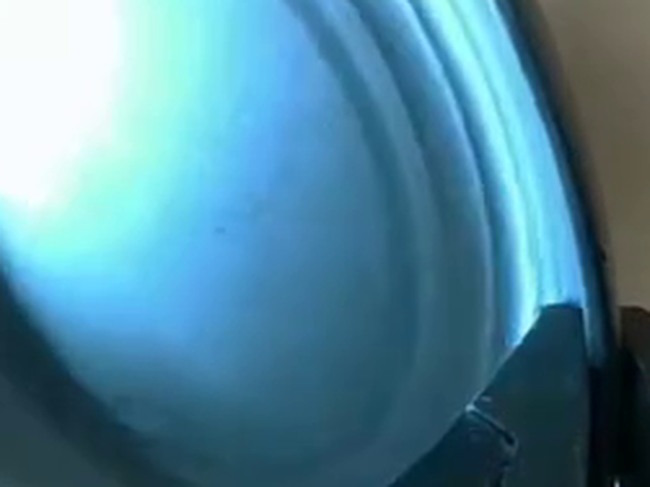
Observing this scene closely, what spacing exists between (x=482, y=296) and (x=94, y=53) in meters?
0.077

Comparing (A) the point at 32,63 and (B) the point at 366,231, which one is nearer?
(B) the point at 366,231

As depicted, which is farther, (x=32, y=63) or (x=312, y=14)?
(x=32, y=63)

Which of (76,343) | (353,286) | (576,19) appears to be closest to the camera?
(576,19)

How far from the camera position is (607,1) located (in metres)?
0.114

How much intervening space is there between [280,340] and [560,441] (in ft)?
0.292

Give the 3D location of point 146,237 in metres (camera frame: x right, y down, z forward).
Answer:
(-0.030, -0.001, 0.160)

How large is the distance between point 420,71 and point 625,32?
3.0 centimetres

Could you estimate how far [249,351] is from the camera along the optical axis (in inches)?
6.17

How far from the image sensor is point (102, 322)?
173 mm

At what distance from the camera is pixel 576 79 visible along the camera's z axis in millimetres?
122

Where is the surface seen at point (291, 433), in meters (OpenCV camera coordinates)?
(-0.005, 0.034, 0.158)

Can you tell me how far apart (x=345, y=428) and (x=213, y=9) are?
0.073 meters

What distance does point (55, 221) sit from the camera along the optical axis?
17.0cm

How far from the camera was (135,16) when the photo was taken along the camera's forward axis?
14.4 cm

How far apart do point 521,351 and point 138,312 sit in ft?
0.314

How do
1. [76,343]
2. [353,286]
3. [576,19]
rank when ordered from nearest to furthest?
[576,19]
[353,286]
[76,343]

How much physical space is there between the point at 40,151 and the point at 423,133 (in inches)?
3.06

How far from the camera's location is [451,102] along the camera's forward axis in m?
0.115

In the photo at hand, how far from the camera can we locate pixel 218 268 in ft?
0.506

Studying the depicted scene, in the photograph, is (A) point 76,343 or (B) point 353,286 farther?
(A) point 76,343

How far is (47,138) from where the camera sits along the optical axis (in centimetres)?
16.4

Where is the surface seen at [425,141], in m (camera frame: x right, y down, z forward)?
(0.015, -0.015, 0.122)
